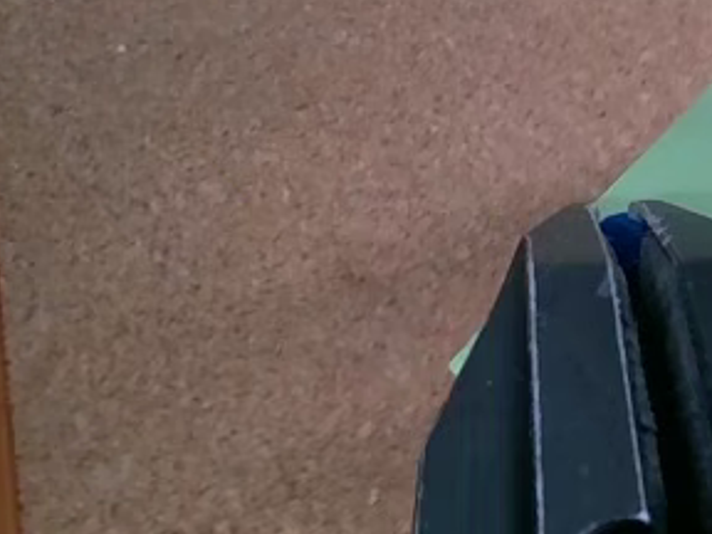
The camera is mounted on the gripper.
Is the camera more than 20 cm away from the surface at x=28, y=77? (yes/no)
yes
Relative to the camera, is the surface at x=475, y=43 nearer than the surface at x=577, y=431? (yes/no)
no
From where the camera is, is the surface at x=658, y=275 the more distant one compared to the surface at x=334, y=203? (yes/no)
no
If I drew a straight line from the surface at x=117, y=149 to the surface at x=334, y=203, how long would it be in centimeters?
about 5.3 cm
